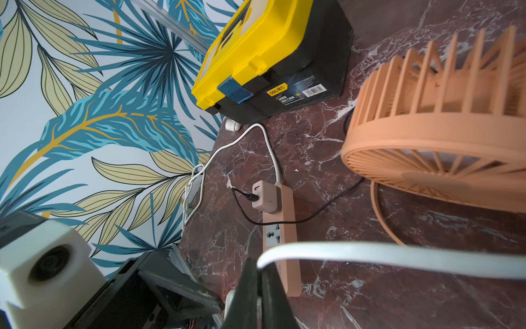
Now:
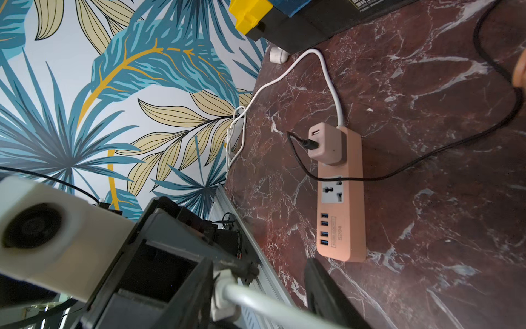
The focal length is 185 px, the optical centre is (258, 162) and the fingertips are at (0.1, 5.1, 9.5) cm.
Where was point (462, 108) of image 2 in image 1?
[343, 170]
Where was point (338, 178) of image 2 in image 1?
[275, 222]
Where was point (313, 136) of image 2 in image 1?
[255, 191]
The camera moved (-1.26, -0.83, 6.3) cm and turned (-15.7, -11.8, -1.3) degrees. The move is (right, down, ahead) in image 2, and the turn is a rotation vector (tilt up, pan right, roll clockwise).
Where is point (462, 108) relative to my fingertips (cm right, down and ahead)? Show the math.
Same point in image 1: (343, 170)
Lens distortion: small
With the camera's turn undone = (343, 170) rotated by (15.7, 11.8, 1.3) degrees = (399, 119)
Disparity in x = 399 − 462 = -63 px
Pixels from centre = 399 − 258 = 141 px
Depth = (focal length × move right − pixels from centre × move ahead) ÷ disparity = (185 × (-1.26) − 141 × 6.3) ÷ (-63) = (-233.1 − 888.3) ÷ (-63) = -1121.4 ÷ (-63) = 17.8 cm
Right of the camera ≈ 19.7 cm
Down from the camera ≈ -4.8 cm
Offset = (right, down, depth) − fingertips = (19.7, -4.8, 17.8) − (0.1, 5.1, 9.5) = (19.6, -9.9, 8.3) cm
Would closing now pinch that exact spot? no
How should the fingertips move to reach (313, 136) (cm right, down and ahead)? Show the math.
Same point in image 1: (255, 191)
Lens distortion: small
With the camera's turn undone = (255, 191) rotated by (15.7, 11.8, 1.3) degrees = (294, 140)
Disparity in x = 294 − 313 = -19 px
Pixels from centre = 294 − 258 = 36 px
Depth = (focal length × move right − pixels from centre × move ahead) ÷ disparity = (185 × (-1.26) − 36 × 6.3) ÷ (-19) = (-233.1 − 226.8) ÷ (-19) = -459.9 ÷ (-19) = 24.2 cm
Right of the camera ≈ 7.2 cm
Down from the camera ≈ -3.1 cm
Offset = (right, down, depth) − fingertips = (7.2, -3.1, 24.2) − (0.1, 5.1, 9.5) = (7.1, -8.2, 14.7) cm
Would closing now pinch that exact spot? no
